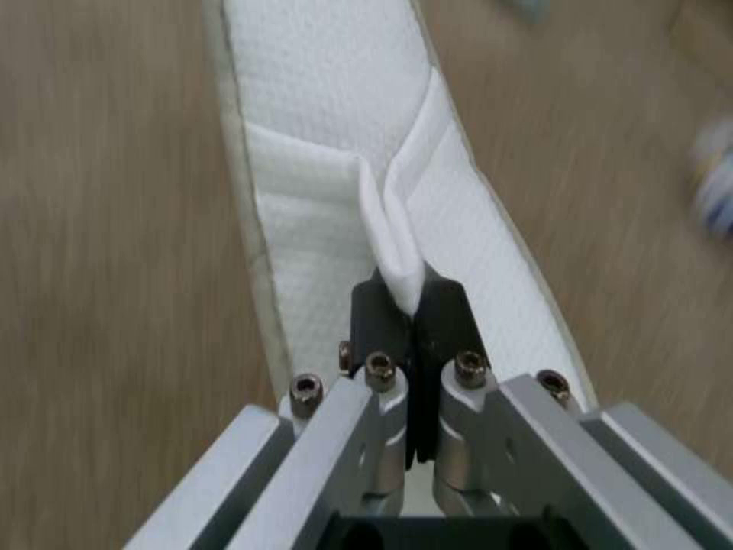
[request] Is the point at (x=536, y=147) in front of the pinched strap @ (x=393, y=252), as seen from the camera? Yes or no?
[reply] No.
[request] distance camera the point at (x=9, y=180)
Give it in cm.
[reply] Estimated at 22.6 centimetres.
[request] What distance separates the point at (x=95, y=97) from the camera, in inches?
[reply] I'd say 10.5 inches.
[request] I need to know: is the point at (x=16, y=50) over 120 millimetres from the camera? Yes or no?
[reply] Yes.
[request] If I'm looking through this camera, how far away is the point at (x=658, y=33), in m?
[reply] Depth: 0.547 metres.
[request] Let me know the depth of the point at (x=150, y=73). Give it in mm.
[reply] The camera is 288 millimetres from the point at (x=150, y=73).
